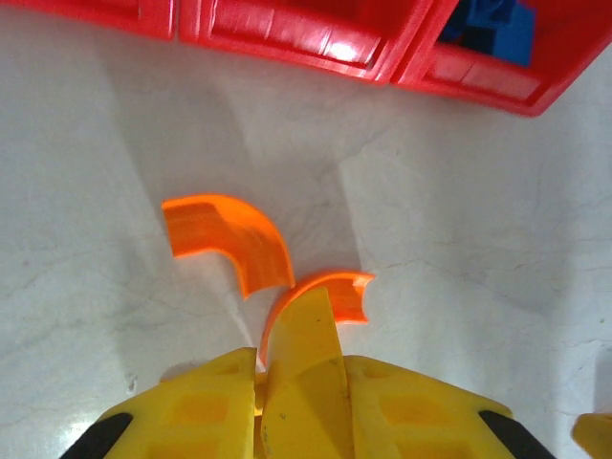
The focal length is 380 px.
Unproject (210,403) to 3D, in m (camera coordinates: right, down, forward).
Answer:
(-0.017, 0.032, 0.070)

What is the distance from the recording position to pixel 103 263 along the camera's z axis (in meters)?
0.206

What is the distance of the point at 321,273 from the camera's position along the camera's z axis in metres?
0.242

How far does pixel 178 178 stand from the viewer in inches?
8.50

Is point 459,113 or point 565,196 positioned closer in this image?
point 459,113

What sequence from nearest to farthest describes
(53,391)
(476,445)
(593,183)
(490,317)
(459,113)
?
(476,445) → (53,391) → (459,113) → (490,317) → (593,183)

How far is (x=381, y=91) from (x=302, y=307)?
8.01 inches

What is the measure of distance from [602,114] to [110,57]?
1.265 feet

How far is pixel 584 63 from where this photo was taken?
228 millimetres

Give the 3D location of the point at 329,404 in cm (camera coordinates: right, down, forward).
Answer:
(0.6, 3.5, 7.5)

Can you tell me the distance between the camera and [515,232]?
29.9 centimetres

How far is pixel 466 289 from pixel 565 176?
135mm

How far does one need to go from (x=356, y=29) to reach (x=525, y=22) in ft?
0.436

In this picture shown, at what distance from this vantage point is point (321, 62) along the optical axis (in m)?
0.206

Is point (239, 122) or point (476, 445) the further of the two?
point (239, 122)

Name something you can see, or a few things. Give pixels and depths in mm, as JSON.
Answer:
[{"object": "yellow lego", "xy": [301, 325], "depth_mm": 88}]

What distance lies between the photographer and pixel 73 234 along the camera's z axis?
0.200 metres

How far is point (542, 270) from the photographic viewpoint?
310 mm
